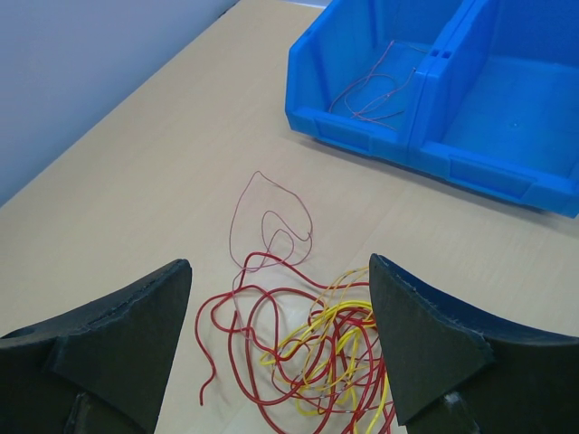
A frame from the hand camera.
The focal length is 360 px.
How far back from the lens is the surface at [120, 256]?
43.5cm or so.
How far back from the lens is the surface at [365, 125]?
37.6cm or so.
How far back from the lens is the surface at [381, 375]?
29.0cm or so.
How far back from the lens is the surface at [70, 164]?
55.9cm or so.
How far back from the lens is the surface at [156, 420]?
11.1cm or so.
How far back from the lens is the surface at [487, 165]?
31.7cm or so.
